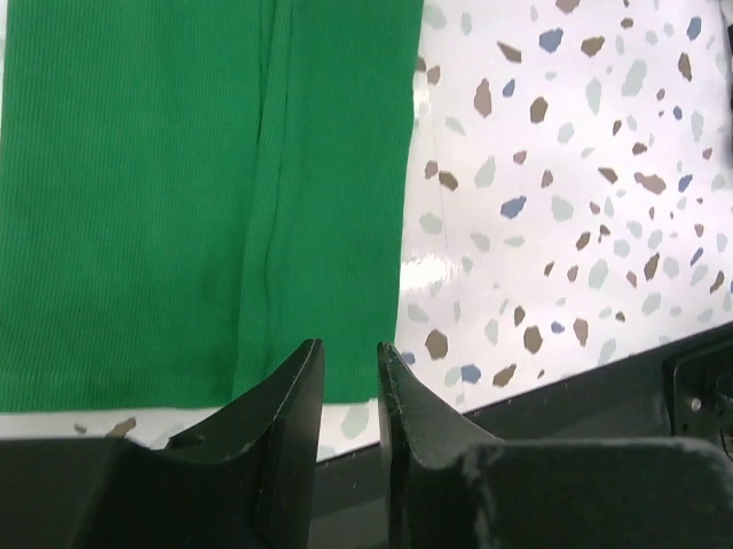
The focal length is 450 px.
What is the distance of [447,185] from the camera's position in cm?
25.8

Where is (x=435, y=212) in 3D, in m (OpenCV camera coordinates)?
(0.036, -0.038, 0.258)

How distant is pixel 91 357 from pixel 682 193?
1.271 feet

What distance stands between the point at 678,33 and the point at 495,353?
0.822ft

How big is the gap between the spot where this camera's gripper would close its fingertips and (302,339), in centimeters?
9.4

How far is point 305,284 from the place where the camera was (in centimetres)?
23.4

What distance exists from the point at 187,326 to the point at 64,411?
67 millimetres

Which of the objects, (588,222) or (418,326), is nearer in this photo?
(418,326)

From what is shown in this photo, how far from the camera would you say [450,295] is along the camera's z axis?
0.882 feet

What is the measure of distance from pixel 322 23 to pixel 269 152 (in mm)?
68

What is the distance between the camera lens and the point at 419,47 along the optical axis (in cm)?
24.1

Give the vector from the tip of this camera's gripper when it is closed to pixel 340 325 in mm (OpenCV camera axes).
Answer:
(-10, 1, 95)

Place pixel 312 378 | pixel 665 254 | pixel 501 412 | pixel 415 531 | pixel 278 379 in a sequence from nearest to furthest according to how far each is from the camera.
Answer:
pixel 415 531, pixel 278 379, pixel 312 378, pixel 501 412, pixel 665 254

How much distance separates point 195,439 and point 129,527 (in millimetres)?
34

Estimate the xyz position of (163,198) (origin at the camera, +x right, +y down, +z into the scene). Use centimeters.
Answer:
(-9.9, -3.7, 20.8)

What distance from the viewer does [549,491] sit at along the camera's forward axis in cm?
3.1

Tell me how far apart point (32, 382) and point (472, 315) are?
23.1 cm

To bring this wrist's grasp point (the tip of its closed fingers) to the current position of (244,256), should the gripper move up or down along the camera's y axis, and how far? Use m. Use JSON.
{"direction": "up", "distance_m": 0.035}

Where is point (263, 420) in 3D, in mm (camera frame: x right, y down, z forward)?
(-21, 27, 84)

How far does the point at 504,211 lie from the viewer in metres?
0.27

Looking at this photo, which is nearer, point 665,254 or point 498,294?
point 498,294

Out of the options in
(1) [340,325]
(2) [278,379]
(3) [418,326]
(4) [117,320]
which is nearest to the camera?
(2) [278,379]

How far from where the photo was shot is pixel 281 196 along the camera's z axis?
0.726 ft

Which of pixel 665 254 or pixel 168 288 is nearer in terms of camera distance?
pixel 168 288

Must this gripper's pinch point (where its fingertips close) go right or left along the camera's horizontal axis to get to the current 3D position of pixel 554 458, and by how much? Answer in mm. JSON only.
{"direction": "right", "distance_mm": 22}

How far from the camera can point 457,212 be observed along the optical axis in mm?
263

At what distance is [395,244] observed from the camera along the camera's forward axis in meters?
0.25
